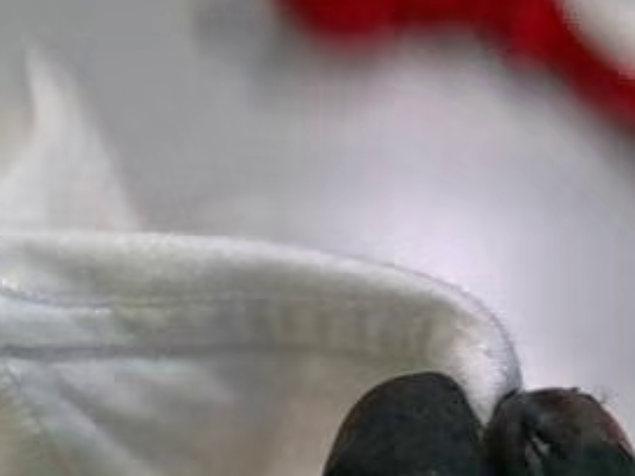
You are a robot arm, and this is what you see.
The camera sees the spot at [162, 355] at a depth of 11.5 centimetres.
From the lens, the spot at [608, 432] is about 7.6 centimetres away.
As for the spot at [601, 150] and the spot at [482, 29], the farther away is the spot at [482, 29].
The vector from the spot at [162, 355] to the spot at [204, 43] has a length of 30.9 centimetres.
